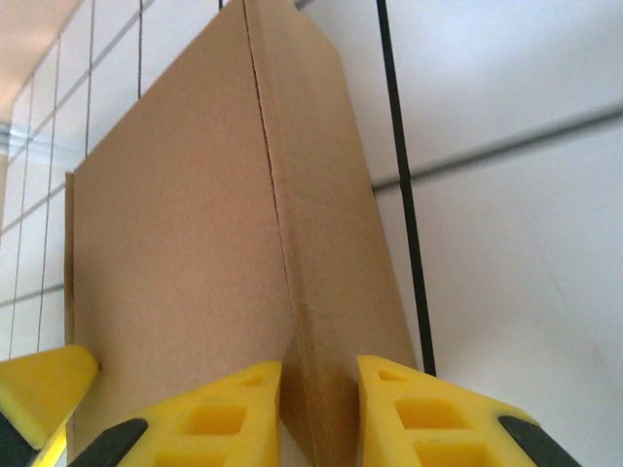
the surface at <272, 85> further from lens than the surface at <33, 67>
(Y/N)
N.

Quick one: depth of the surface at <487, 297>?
4.4 inches.

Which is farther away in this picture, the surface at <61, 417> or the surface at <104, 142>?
The surface at <104, 142>.

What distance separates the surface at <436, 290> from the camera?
4.8 inches.

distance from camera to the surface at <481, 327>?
4.4 inches.

